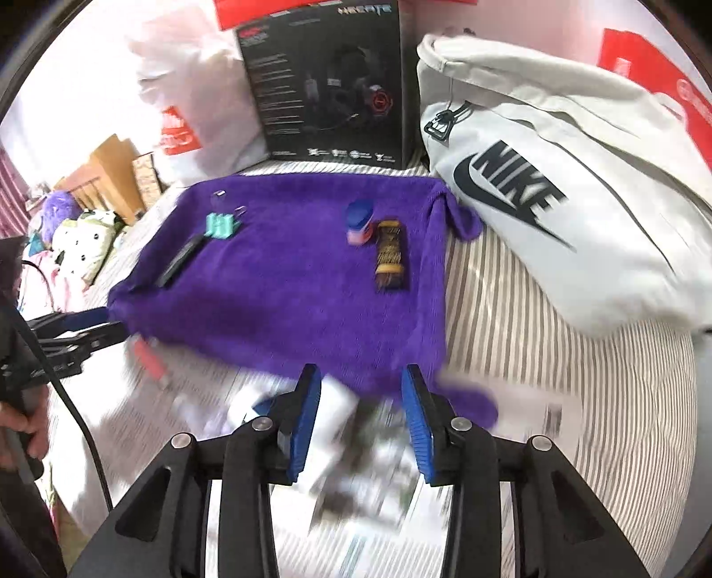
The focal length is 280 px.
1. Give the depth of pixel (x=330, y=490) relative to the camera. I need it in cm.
I'd estimate 14.7 cm.
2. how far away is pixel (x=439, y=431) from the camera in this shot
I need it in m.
Approximately 0.072 m.
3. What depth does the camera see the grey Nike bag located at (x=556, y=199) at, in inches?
The grey Nike bag located at (x=556, y=199) sits about 6.2 in away.
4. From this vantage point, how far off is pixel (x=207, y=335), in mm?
Approximately 183 mm.
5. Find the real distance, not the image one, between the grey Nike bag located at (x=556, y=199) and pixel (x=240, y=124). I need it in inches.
Roughly 15.8 in in a straight line.
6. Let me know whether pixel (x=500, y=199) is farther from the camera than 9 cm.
Yes
